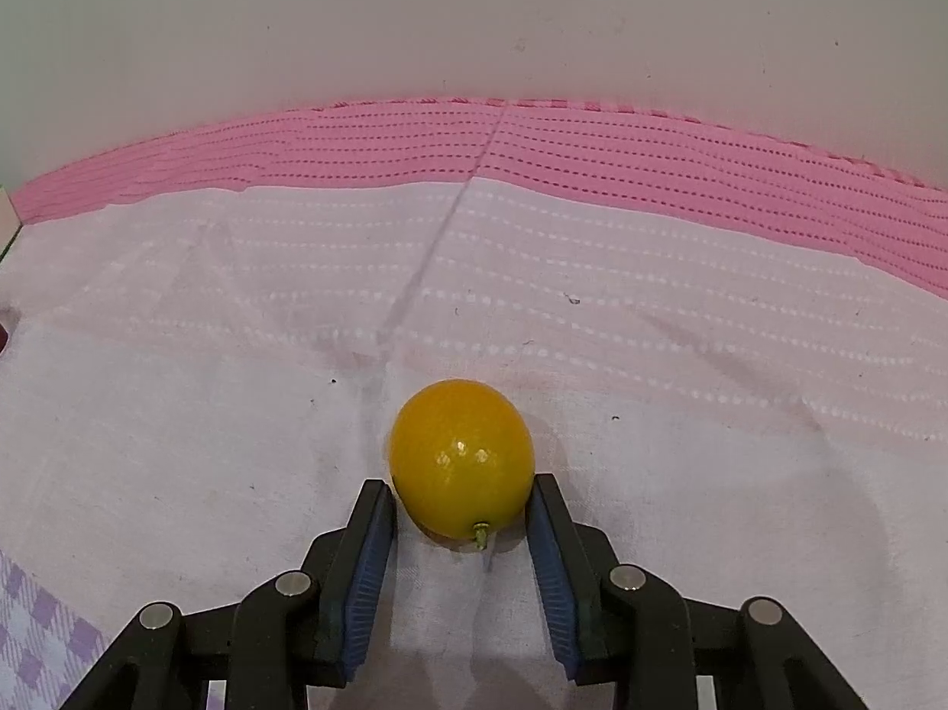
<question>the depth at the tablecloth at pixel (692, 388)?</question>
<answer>14.1 centimeters</answer>
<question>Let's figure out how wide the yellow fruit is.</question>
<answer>3.5 centimeters</answer>
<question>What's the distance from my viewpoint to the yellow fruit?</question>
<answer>10.2 centimeters</answer>
